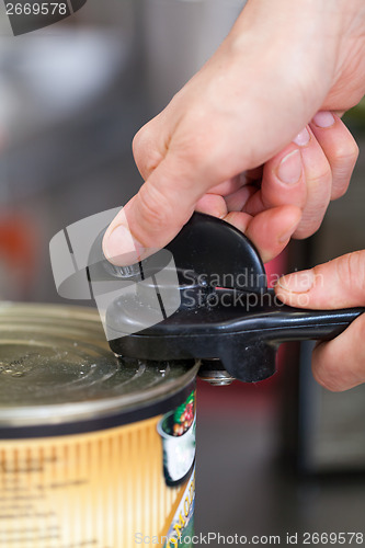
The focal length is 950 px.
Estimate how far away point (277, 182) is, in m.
0.460
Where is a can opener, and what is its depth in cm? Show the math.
Pixel: (215, 307)
Edges: (92, 276), (344, 329)
Size in pixels = √((344 - 92)² + (329 - 276)²) = 258 px
Real size ≈ 10.8 cm
Distance = focal length × real size / size in pixels = 950 × 10.8 / 258 = 39.8 cm
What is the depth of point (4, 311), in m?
0.476
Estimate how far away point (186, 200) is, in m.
0.392
